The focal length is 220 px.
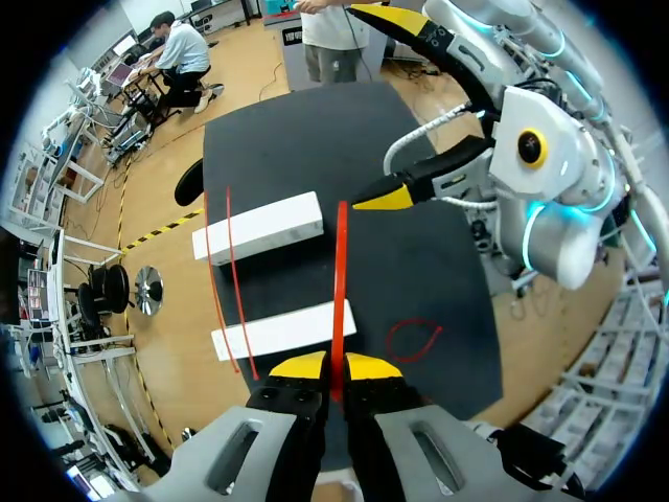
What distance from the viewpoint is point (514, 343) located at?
127.2cm

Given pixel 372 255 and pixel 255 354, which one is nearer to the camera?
pixel 255 354

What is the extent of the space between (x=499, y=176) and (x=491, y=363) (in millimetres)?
601

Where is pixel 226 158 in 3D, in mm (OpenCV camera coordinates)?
(-336, -298, 548)

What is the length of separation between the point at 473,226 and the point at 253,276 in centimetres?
125.0

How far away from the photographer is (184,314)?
1209 millimetres

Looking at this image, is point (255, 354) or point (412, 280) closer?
point (255, 354)

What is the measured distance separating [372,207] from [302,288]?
0.363m

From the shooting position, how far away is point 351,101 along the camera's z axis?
59.4 cm

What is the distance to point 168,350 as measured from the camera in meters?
1.161

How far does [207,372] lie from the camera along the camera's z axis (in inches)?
45.54

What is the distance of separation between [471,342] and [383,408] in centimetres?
58.5

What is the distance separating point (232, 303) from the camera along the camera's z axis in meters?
0.492

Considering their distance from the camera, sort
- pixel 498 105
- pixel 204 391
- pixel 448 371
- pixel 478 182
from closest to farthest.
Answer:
1. pixel 498 105
2. pixel 478 182
3. pixel 448 371
4. pixel 204 391

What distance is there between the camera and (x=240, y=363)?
46.8 cm

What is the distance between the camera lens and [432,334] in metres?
0.494

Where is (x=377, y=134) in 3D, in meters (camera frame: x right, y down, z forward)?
(0.113, -0.367, 0.574)

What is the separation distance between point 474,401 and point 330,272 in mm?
569

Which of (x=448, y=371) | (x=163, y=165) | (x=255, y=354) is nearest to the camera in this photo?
(x=255, y=354)

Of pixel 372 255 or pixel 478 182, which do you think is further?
pixel 372 255

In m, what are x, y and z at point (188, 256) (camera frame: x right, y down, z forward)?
(-1.034, -0.014, 1.267)

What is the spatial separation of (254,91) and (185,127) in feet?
2.432

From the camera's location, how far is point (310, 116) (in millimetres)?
577
